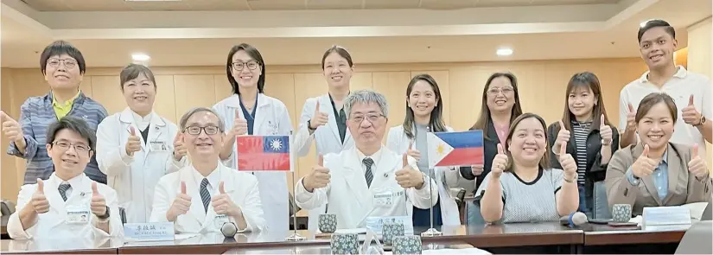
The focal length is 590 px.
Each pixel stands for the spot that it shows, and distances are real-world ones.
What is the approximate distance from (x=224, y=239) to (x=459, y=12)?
4.42 m

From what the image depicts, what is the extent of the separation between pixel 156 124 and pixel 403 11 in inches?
136

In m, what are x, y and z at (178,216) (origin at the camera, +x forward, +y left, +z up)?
(2.45, 0.74, -0.37)

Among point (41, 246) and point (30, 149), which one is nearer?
point (41, 246)

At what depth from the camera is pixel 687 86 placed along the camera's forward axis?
119 inches

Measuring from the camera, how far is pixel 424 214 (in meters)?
2.88

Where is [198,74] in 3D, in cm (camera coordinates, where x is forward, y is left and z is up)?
(759, 204, 68)

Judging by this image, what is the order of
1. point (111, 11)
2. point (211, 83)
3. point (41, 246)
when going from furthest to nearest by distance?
point (211, 83) → point (111, 11) → point (41, 246)

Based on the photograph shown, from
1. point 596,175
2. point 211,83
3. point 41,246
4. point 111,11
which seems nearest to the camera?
point 41,246

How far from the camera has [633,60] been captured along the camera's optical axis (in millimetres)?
7809

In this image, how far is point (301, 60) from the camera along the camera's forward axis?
7.20 m

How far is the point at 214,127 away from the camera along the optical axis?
250 centimetres

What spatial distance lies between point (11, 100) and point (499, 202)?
7.05 meters

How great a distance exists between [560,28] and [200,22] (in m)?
3.56

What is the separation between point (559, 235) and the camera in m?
2.18

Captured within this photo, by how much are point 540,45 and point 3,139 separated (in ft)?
20.3

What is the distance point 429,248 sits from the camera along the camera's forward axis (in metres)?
2.01

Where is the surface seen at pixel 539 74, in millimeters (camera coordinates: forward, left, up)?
(7773, -2416, 695)

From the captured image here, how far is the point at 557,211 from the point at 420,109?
0.85m

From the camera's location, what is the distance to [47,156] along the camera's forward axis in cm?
300

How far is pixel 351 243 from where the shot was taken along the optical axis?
1882 mm

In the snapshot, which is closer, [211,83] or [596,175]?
[596,175]

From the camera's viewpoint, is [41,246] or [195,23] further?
[195,23]
